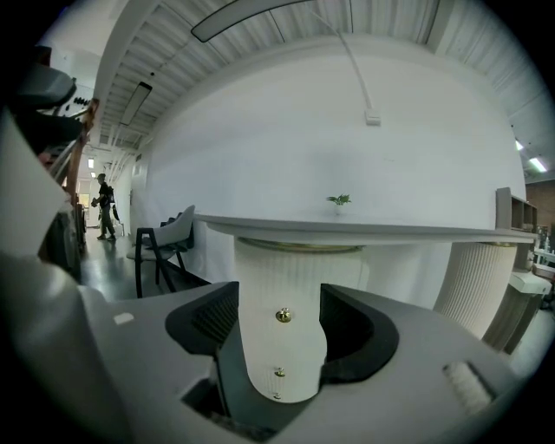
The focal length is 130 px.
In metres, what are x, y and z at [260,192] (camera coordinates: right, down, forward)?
(-0.124, -0.177, 0.801)

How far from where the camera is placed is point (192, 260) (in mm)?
1071

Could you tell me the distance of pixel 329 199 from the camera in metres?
0.579

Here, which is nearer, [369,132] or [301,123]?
[369,132]

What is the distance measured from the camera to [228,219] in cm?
14.2

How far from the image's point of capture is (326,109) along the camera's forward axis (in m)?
0.630

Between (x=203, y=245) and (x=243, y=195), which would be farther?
(x=203, y=245)

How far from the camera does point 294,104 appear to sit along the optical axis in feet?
2.278

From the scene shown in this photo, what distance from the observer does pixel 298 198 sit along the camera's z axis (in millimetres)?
720

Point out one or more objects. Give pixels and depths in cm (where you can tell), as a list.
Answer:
- ribbed white column [481, 285]
- round white table [364, 230]: 11.6 cm
- dark chair [165, 247]

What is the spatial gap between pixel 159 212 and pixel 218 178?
1179 millimetres

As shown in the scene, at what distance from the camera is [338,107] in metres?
0.603

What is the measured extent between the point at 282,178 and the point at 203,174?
0.723 meters

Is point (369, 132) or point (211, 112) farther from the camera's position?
point (211, 112)

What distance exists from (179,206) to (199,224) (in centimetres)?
39.3

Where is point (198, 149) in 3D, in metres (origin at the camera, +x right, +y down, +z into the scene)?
(-0.769, -0.661, 1.014)

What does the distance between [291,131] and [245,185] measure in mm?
452

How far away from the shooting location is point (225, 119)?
35.15 inches
